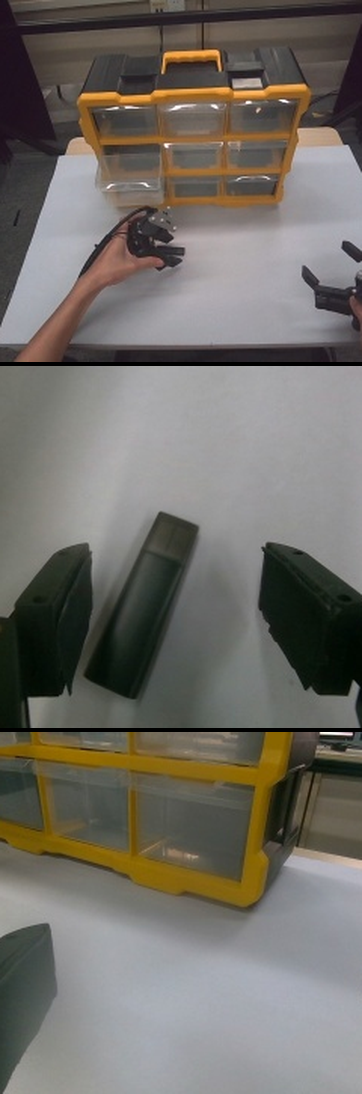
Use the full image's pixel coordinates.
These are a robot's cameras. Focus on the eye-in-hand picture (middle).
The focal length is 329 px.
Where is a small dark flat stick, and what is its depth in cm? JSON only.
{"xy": [142, 609], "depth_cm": 10.9}
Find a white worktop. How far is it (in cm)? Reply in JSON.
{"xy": [279, 457], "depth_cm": 13.4}
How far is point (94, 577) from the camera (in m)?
0.119
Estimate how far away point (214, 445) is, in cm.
13.5
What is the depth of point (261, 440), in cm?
13.6
